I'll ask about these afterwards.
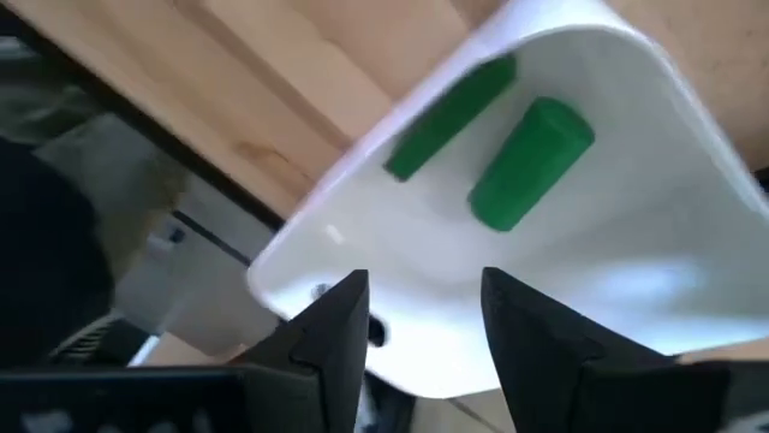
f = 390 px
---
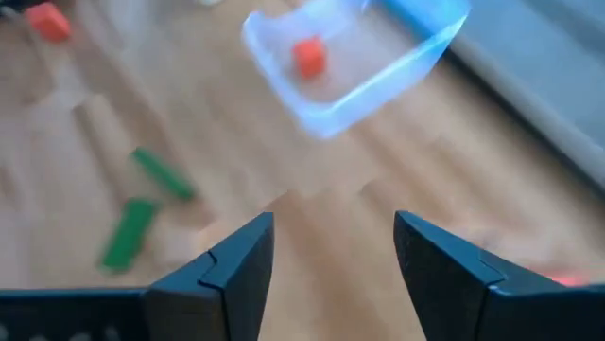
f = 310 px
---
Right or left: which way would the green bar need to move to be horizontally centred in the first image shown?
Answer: left
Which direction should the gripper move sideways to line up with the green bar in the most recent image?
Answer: left
